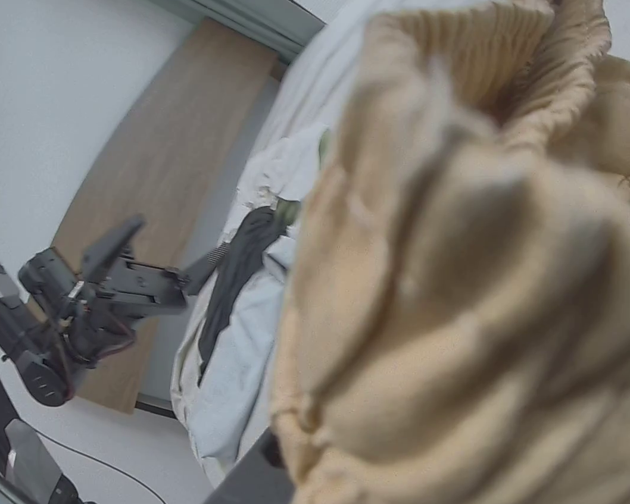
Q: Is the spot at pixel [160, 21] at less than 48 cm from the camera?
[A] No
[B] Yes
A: A
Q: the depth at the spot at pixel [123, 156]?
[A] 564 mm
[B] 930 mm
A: B
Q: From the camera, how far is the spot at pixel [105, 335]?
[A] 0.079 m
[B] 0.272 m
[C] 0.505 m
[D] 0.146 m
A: B
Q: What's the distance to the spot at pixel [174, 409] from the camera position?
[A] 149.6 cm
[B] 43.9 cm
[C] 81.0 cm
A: C
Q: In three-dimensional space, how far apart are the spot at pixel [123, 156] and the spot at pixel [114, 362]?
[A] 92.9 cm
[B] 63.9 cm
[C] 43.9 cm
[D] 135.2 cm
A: B
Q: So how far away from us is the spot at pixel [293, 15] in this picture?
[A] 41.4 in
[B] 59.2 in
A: A
